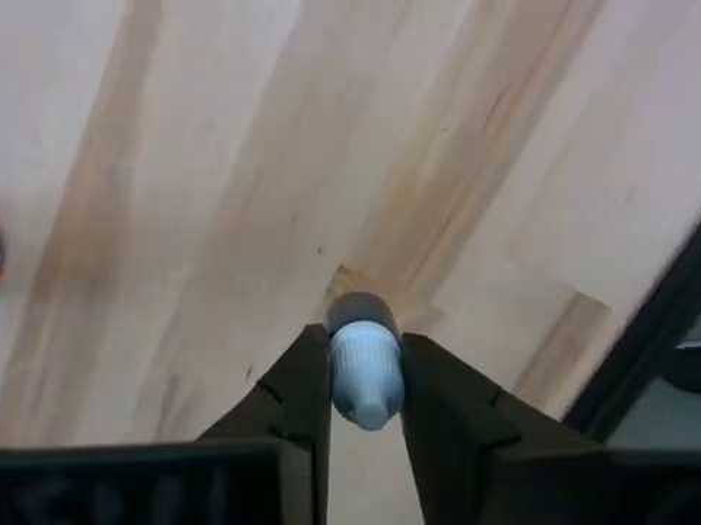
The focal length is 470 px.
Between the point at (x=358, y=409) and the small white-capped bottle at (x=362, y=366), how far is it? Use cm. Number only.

0.8

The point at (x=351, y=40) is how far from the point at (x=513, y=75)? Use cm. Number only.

4.8

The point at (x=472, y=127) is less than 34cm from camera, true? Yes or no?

yes

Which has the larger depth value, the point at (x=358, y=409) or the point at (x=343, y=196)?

point at (x=343, y=196)

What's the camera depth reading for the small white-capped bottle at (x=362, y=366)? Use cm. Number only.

9.0

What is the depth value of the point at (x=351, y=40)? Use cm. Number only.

13.6

